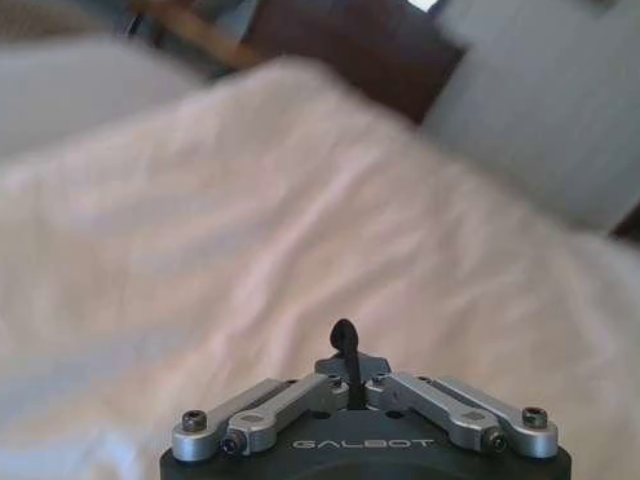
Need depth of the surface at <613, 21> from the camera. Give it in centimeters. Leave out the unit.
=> 295.2
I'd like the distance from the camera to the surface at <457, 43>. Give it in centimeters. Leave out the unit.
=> 272.3
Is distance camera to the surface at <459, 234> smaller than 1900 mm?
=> Yes
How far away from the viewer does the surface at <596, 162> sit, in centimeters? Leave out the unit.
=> 328.3
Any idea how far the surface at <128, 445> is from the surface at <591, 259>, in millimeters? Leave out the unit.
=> 1305
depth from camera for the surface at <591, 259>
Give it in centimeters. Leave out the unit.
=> 133.1
